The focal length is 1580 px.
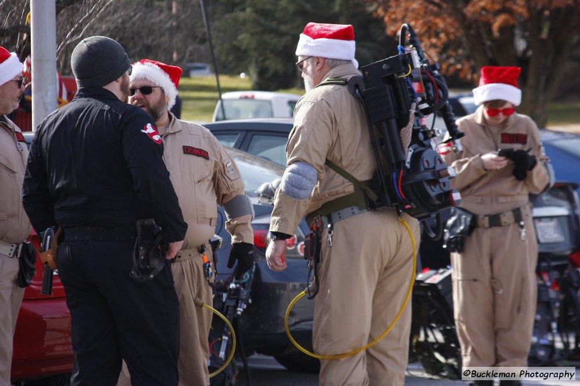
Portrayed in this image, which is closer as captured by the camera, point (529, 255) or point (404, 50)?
point (404, 50)

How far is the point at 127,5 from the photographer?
13016 mm

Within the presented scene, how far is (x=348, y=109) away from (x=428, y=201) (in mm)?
587

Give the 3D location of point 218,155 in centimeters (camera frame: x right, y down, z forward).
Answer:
(-37, -20, 825)

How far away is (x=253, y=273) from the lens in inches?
368

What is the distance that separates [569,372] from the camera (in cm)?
1106

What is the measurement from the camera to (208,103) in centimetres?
6619

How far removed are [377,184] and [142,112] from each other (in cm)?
146

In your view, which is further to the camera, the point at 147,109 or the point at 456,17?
the point at 456,17

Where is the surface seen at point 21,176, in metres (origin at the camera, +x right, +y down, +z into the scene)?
(-1.39, -0.08, 8.17)

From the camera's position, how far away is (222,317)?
836cm

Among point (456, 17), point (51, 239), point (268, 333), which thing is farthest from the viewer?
point (456, 17)

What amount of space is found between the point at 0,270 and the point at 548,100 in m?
26.9

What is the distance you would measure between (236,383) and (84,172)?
14.4 ft

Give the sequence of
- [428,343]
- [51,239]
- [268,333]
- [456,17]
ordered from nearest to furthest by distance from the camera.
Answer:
[51,239] < [268,333] < [428,343] < [456,17]

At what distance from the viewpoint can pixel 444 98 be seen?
26.3 ft

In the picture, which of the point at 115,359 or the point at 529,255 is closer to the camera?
the point at 115,359

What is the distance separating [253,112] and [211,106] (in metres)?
33.3

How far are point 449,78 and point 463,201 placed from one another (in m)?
65.8

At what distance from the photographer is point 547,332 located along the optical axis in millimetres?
11312

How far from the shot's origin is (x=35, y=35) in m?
9.26

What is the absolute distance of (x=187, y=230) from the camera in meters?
7.77

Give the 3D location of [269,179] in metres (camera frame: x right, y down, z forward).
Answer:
(-0.14, -0.10, 11.20)
